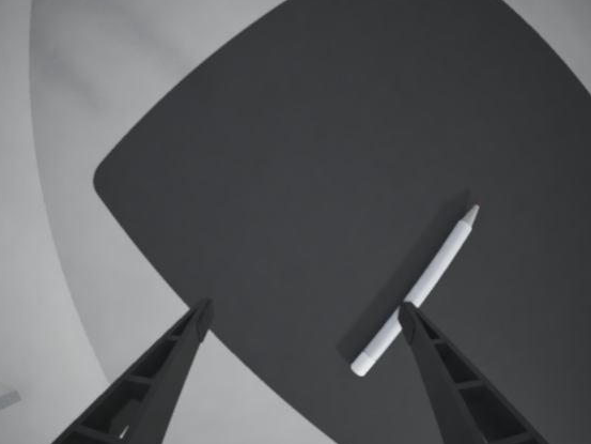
**Question:** In this picture, how far from the camera is the pen at x=417, y=292 (centimeters)? Round it. Reply in plain English.
**Answer:** Estimated at 19 centimeters.

**Question:** What's the z-distance of the point at x=183, y=234 from the camera (centimeters)? Round it. Reply in plain English.
**Answer:** 20 centimeters or so.

**Question:** What is the true 3D distance from the point at x=97, y=311 to the pen at x=417, y=292 (centimeters)? Round it. Reply in plain English.
**Answer:** Straight line: 22 centimeters.

**Question:** How far is the point at x=488, y=163 away from the point at x=357, y=75 (centimeters)? Round it. Reply in plain English.
**Answer:** I'd say 12 centimeters.

